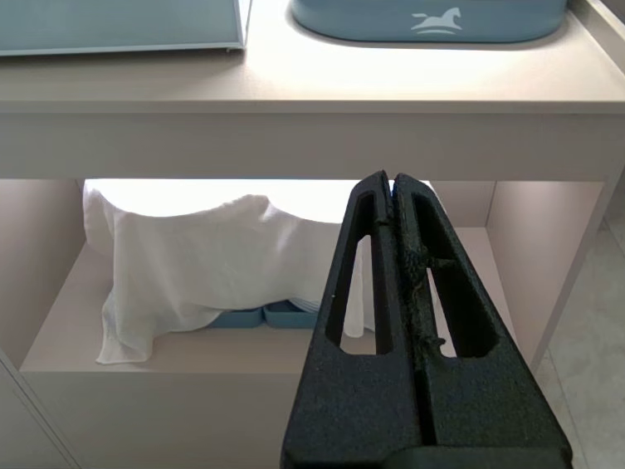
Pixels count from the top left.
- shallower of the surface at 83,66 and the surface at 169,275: the surface at 83,66
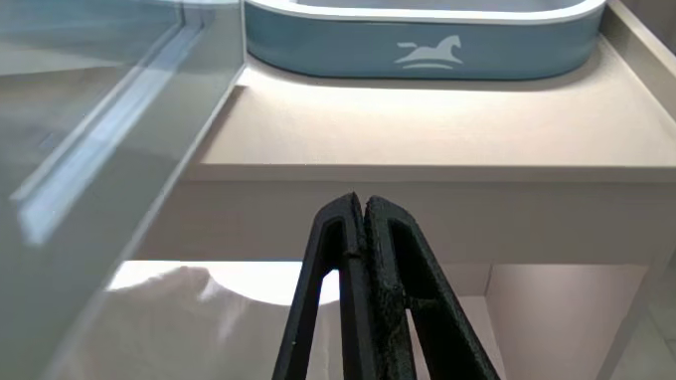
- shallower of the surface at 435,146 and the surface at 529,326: the surface at 435,146
